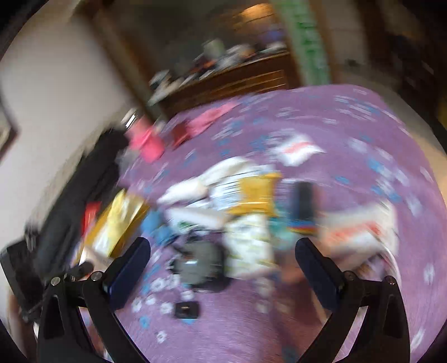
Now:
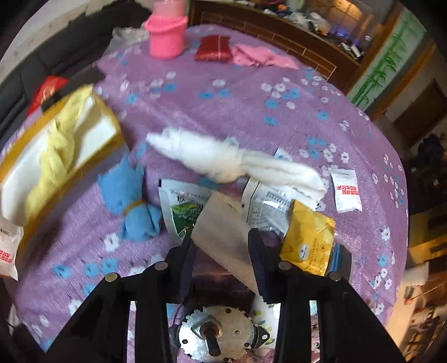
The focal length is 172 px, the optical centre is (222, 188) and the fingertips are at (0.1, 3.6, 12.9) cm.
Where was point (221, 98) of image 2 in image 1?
[192, 161]
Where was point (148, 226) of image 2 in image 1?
[167, 232]
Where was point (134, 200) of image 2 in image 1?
[159, 225]
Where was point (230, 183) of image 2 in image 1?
[205, 197]
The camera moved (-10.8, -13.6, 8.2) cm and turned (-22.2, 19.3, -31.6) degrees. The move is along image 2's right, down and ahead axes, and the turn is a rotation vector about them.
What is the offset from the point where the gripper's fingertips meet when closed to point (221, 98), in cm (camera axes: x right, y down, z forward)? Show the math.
Match in image 1: (192, 161)
Lens distortion: noticeable, but triangulation still works here
Without the rotation = (192, 161) rotated by (22.2, -19.3, 31.6) degrees = (164, 44)
Shift in x = 164 - 221 = -57 px
Pixels from centre = 164 - 222 = -58 px
Depth = (focal length * move right - pixels from centre * move ahead) / shift = (172 * (-10.8) - (-58) * 8.2) / (-57) = (-1857.6 - (-475.6)) / (-57) = -1382 / (-57) = 24.2 cm
Right of the camera ~ -0.3 cm
Down from the camera ~ -13.9 cm
Offset = (right, down, depth) - fingertips = (-0.3, -13.9, 24.2) - (0.1, 3.6, 12.9) = (-0.4, -17.5, 11.3) cm
Between the fingers? no
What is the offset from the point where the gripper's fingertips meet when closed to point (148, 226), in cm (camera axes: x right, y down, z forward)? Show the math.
Match in image 1: (167, 232)
Lens distortion: small
Without the rotation = (167, 232) rotated by (22.2, -19.3, 31.6) degrees = (94, 107)
Shift in y = 107 - 226 = -119 px
Pixels from centre = 107 - 188 = -81 px
Depth = (focal length * move down - pixels from centre * move ahead) / shift = (172 * (-13.6) - (-81) * 8.2) / (-119) = (-2339.2 - (-664.2)) / (-119) = -1675 / (-119) = 14.1 cm
Right of the camera ~ -6.7 cm
Down from the camera ~ 3.4 cm
Offset = (right, down, depth) - fingertips = (-6.7, 3.4, 14.1) - (0.1, 3.6, 12.9) = (-6.8, -0.2, 1.2) cm
Between the fingers? no
